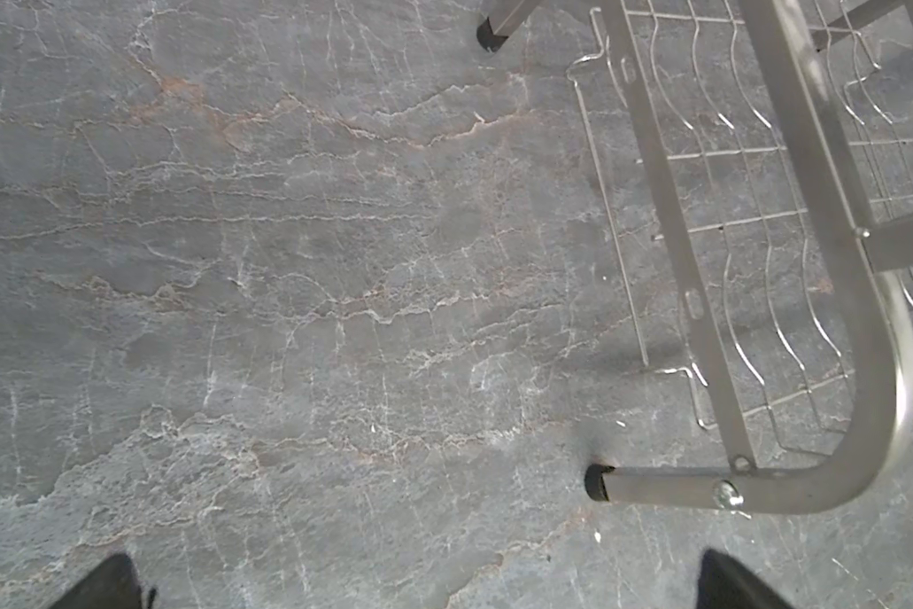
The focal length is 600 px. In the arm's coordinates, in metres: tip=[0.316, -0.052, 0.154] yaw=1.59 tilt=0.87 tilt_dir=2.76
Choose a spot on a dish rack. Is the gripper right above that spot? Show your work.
Dish rack: pixel (856, 308)
Spot straight below the gripper: (249, 507)
Gap right in the image ≈ 0.143 m
Gap up in the image ≈ 0.054 m
Image right, in the arm's axes = (cos(yaw), sin(yaw)) = (cos(1.59), sin(1.59)) = (-0.019, 1.000)
Image up, in the arm's axes = (-sin(yaw), cos(yaw)) = (-1.000, -0.019)
Move = gap right × image right + gap up × image up = 0.143 × (-0.019, 1.000) + 0.054 × (-1.000, -0.019) = (-0.057, 0.142) m
Goal = tip + move = (0.316, -0.052) + (-0.057, 0.142) = (0.259, 0.090) m
Distance to move = √((-0.057)² + 0.142²) = 0.153 m
Lined up (within 0.02 m)? 0.153 ≥ 0.02, so no
